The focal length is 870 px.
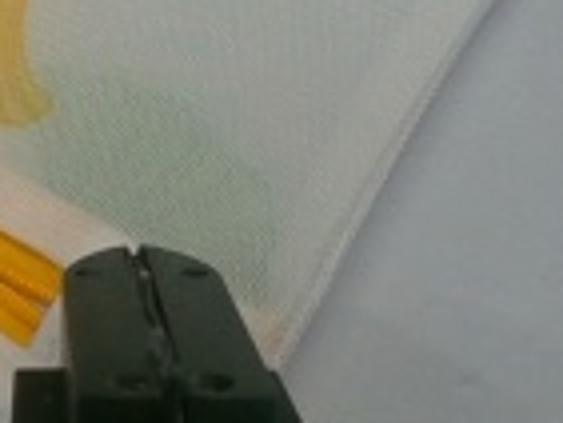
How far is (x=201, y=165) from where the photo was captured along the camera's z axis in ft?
0.370

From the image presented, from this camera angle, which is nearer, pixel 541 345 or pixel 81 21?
pixel 541 345

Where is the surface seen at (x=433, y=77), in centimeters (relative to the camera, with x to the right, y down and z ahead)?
(1.9, -1.8, 12.7)

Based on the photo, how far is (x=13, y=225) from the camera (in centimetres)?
10.7

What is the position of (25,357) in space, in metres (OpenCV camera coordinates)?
(-0.030, 0.017, 0.098)

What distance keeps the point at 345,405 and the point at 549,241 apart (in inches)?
1.30

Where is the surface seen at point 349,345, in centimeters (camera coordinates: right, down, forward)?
(0.8, 1.6, 10.9)

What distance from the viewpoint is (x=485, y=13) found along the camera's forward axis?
13.3cm

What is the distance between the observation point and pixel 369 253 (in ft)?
0.375

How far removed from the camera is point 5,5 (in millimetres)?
132

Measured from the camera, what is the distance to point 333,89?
0.413ft

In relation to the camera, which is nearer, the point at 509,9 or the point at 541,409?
the point at 541,409

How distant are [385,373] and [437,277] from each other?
14 millimetres

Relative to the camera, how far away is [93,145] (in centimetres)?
11.3

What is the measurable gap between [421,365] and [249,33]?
53 millimetres

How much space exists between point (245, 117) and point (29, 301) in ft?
0.138

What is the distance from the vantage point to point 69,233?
0.106 metres

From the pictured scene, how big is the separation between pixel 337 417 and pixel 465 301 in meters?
0.022

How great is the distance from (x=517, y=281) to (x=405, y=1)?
44 mm

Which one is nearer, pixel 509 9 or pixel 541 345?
pixel 541 345

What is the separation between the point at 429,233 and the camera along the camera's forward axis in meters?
0.116
